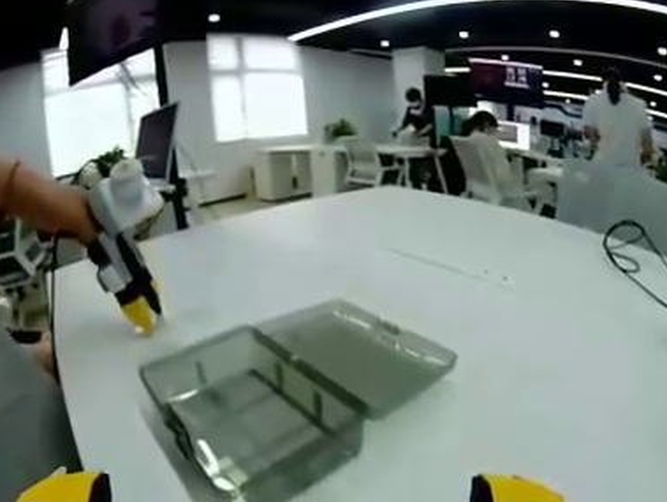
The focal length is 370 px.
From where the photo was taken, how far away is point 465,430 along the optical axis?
0.860ft

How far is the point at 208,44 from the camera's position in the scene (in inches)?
180.59

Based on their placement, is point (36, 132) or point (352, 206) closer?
point (352, 206)

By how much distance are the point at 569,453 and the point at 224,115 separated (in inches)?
215.48

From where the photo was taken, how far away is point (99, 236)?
353 millimetres

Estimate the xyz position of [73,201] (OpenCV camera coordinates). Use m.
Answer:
(-0.282, -0.067, 0.337)

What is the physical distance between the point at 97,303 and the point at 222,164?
4905mm

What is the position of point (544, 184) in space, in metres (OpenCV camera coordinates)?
(1.530, -0.536, 2.370)

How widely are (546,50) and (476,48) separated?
3.938ft

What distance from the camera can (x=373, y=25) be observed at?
509.6 cm

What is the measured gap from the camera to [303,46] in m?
5.458

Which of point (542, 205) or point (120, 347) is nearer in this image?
point (120, 347)

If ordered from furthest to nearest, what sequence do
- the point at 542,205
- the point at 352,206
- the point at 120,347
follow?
the point at 542,205
the point at 352,206
the point at 120,347

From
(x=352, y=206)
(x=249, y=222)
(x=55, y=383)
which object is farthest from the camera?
(x=352, y=206)

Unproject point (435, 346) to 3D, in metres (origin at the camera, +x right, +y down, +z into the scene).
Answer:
(0.096, 0.085, 0.330)

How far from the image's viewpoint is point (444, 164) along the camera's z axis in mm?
4068

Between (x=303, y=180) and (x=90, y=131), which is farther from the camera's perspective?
(x=303, y=180)

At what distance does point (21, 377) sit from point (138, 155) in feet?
3.272

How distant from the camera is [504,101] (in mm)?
2447

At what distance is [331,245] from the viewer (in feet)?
2.369

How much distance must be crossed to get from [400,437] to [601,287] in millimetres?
500

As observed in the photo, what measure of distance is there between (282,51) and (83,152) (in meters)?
3.300

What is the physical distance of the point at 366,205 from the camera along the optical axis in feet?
3.568
